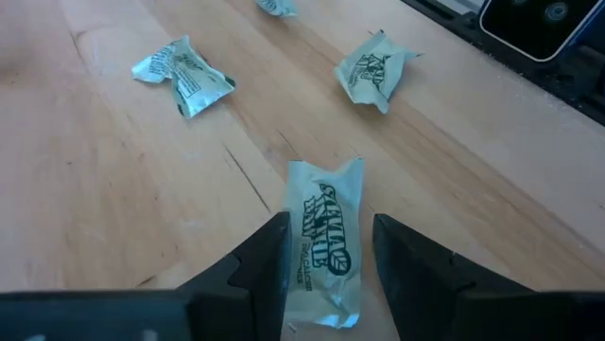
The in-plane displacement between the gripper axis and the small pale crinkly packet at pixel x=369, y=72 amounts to 2.1 centimetres right and 5.1 centimetres up.
